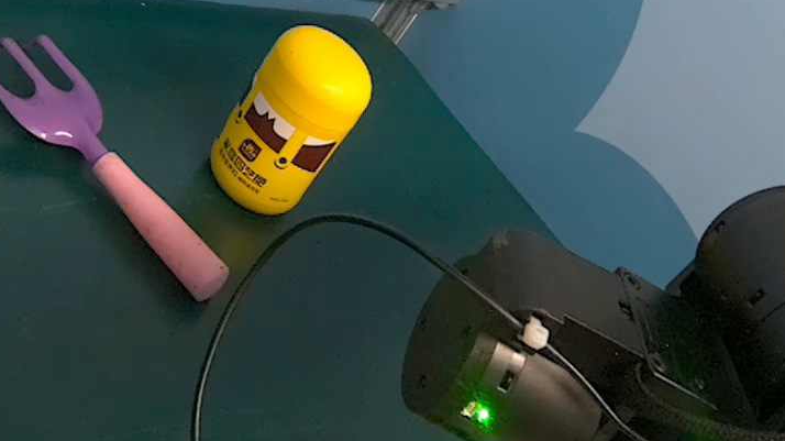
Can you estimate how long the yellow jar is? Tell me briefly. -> Along its longest axis, the yellow jar measures 12.1 centimeters.
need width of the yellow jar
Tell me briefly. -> The yellow jar measures 6.4 centimeters across.
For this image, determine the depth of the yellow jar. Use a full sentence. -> From the look of it, the yellow jar is 44.8 centimeters from the camera.
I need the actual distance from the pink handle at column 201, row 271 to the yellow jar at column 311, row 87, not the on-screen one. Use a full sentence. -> The direct distance between the pink handle at column 201, row 271 and the yellow jar at column 311, row 87 works out to 11.9 centimeters.
